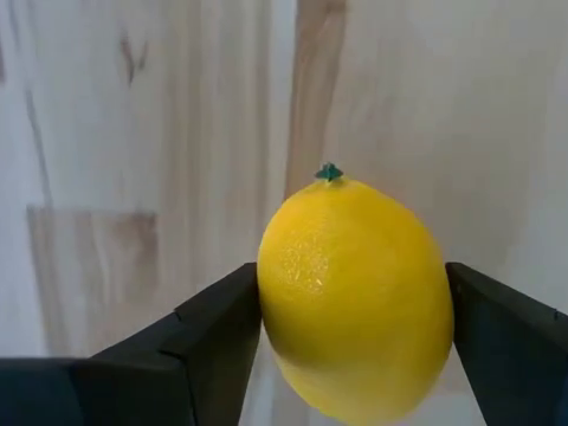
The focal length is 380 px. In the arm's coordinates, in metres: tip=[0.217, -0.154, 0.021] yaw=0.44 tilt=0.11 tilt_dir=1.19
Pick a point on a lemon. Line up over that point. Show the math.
Lemon: at (355, 296)
Spot straight below the gripper: (357, 283)
Gap right in the picture ≈ -0.005 m
Gap up in the picture ≈ 0.009 m (measured in the arm's xy plane; from this camera angle, the point appears below the landing spot)
Picture right, in the arm's axes = (cos(yaw), sin(yaw)) = (cos(0.44), sin(0.44)) = (0.905, 0.426)
Picture up, in the arm's axes = (-sin(yaw), cos(yaw)) = (-0.426, 0.905)
Move = gap right * picture right + gap up * picture up = -0.005 * (0.905, 0.426) + 0.009 * (-0.426, 0.905) = (-0.008, 0.006) m
Goal = tip + move = (0.217, -0.154) + (-0.008, 0.006) = (0.209, -0.148) m
Length of the move = sqrt((-0.008)^2 + 0.006^2) = 0.010 m
Already lined up (within 0.02 m)? 0.010 < 0.02, so yes
